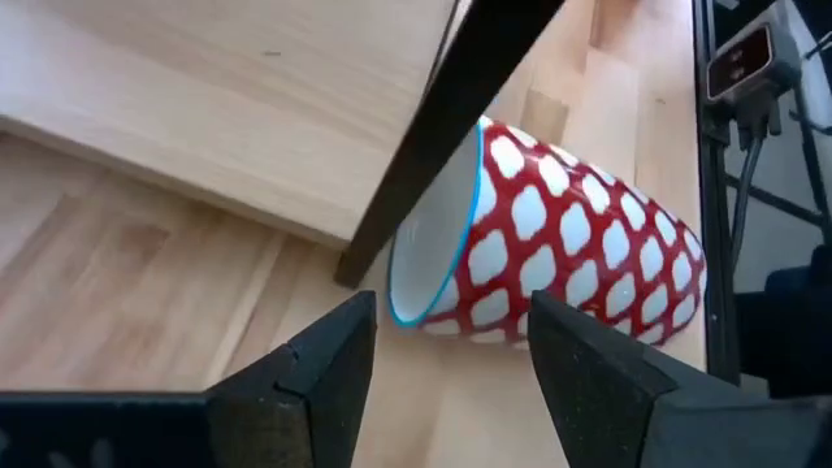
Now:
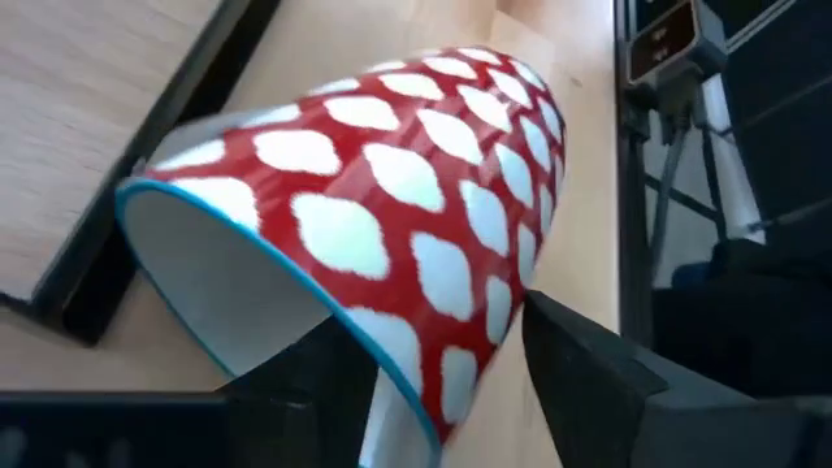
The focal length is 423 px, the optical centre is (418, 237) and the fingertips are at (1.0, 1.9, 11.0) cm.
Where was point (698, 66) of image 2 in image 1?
[774, 82]
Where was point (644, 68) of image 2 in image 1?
[722, 86]
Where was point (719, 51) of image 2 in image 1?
[792, 69]
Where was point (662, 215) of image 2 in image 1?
[740, 210]
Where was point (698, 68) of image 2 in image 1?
[774, 83]
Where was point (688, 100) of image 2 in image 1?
[764, 113]
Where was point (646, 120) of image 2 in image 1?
[726, 128]
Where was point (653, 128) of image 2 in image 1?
[733, 135]
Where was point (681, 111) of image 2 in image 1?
[758, 122]
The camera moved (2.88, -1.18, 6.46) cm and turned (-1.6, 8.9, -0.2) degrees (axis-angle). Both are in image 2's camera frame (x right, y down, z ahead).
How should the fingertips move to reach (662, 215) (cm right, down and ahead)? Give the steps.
In image 1: (740, 210)
Lens distortion: small, but the shift is too small to rely on once the turn is undone
Depth ≈ 22.7 cm
Right of the camera = (x − centre x) × depth / focal length = (662 − 418) × 22.7 / 423 = 13.1 cm
Down from the camera = (y − centre y) × depth / focal length = (215 − 237) × 22.7 / 423 = -1.2 cm
Offset = (right, down, depth) − fingertips = (13.1, -1.2, 22.7) − (1.0, 1.9, 11.0) = (12.1, -3.1, 11.7) cm
Between the fingers? no
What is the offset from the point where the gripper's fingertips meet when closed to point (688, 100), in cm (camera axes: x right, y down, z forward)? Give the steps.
In image 1: (764, 113)
Lens distortion: small, but the shift is too small to rely on once the turn is undone
Depth ≈ 23.1 cm
Right of the camera ≈ 14.9 cm
Down from the camera ≈ -7.6 cm
Offset = (right, down, depth) − fingertips = (14.9, -7.6, 23.1) − (1.0, 1.9, 11.0) = (13.9, -9.5, 12.1) cm
Between the fingers? no
